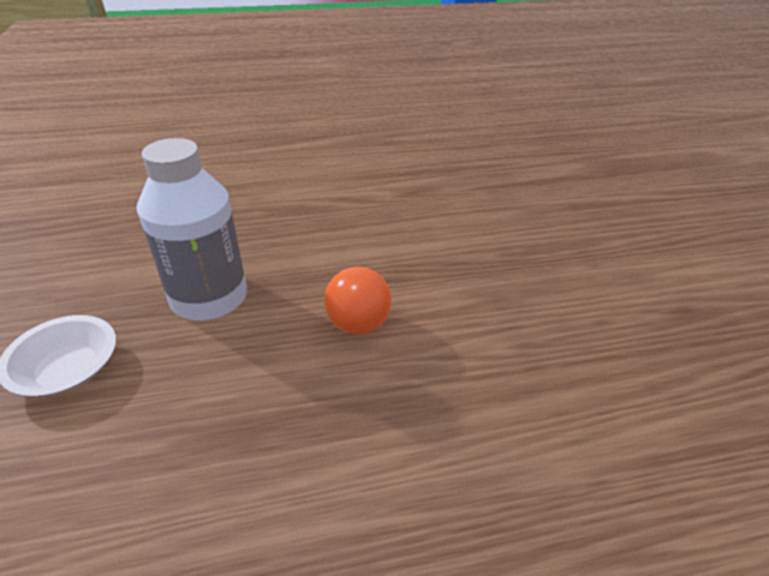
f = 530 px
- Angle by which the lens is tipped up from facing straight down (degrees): 49
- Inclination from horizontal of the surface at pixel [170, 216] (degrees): 58
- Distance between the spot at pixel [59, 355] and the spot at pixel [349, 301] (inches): 7.1
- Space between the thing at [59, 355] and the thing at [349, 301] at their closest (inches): 5.0
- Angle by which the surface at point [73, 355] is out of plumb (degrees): 90
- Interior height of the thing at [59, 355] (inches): 0.5
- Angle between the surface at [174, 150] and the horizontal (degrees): 0
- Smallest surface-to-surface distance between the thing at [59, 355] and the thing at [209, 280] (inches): 1.5
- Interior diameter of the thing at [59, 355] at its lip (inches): 2.1
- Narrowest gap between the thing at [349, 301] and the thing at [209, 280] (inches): 2.5
